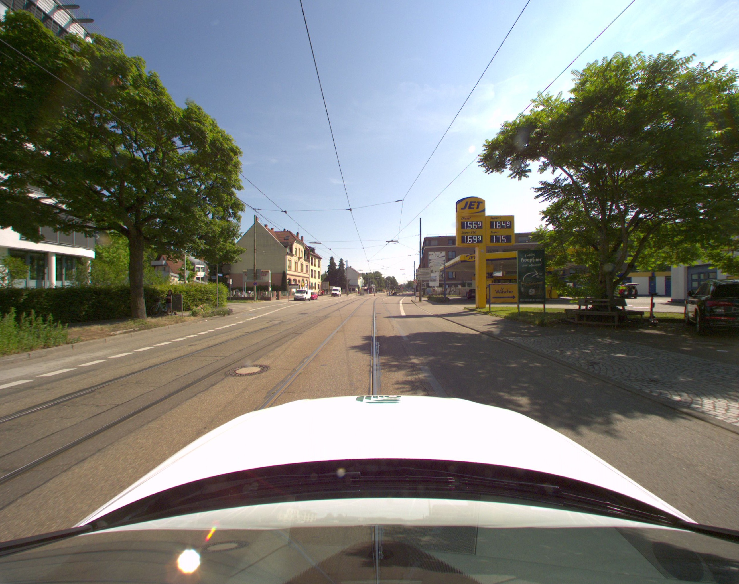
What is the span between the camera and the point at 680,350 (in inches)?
250

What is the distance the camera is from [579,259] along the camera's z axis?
46.5 ft

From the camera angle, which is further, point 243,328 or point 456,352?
point 243,328

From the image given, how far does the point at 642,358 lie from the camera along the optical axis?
19.4ft

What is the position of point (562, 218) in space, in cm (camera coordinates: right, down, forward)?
(955, -358, 1405)

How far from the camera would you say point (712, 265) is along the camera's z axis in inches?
452

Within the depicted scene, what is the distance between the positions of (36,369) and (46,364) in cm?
45

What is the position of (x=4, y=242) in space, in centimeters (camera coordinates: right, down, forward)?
(-2146, -273, 1603)

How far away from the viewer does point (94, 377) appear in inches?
190

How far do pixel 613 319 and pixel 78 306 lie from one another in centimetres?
2243

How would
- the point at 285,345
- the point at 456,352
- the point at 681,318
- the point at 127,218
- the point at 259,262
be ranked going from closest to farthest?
the point at 456,352 → the point at 285,345 → the point at 127,218 → the point at 681,318 → the point at 259,262

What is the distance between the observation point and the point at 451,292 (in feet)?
197

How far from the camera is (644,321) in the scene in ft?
32.6

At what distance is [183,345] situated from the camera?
7.59 m

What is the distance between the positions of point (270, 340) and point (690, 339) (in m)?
11.8

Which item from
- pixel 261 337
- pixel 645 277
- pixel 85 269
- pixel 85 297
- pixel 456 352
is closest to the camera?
pixel 456 352

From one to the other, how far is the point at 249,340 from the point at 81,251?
21862 mm

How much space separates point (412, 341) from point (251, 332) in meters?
5.86

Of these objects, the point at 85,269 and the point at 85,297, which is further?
the point at 85,269

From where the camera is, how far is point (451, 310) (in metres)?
20.9

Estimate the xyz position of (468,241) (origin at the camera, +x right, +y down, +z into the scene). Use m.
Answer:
(6.72, -3.43, 19.79)

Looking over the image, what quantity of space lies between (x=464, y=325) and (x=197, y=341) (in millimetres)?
10015

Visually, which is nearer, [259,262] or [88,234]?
[88,234]
